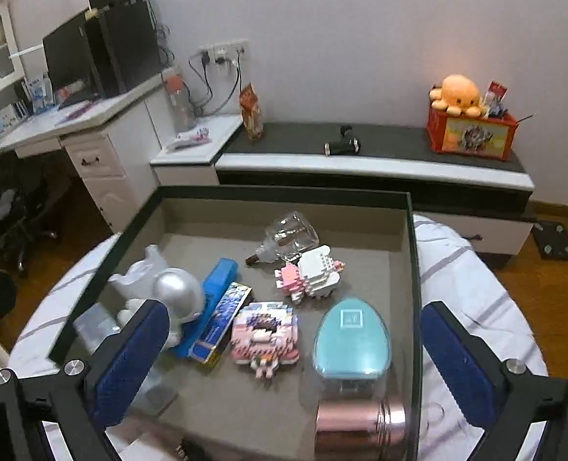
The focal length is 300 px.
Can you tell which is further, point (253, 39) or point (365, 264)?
point (253, 39)

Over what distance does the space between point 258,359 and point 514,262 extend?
1286mm

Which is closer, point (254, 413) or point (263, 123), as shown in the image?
point (254, 413)

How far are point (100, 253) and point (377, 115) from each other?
1.138 meters

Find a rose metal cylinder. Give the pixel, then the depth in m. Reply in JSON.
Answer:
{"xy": [359, 428], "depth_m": 0.140}

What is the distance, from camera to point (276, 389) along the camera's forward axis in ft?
0.674

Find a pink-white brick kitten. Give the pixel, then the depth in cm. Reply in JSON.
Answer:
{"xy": [310, 273], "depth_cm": 24.8}

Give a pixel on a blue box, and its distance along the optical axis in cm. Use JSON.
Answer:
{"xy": [213, 292], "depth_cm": 25.8}

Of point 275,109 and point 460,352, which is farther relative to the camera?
point 275,109

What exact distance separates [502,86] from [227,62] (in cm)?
114.0

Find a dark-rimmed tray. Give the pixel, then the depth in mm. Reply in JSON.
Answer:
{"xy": [412, 275], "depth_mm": 212}

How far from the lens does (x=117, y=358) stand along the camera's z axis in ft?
0.236

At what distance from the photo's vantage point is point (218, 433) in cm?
18.2

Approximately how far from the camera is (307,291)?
24.6 centimetres

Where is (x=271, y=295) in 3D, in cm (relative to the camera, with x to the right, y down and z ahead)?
(-1.2, 5.9, 26.9)

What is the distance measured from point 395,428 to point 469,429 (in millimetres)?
79

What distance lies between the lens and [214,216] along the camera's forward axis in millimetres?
337

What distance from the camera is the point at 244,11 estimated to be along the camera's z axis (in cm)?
95.7

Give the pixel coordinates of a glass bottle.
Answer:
[291, 236]

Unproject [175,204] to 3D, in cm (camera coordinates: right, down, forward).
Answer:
(-12.8, -2.9, 34.0)

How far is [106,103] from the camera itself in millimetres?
940

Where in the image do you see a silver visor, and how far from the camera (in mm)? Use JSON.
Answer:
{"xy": [175, 299], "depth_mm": 216}

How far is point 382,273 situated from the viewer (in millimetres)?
269
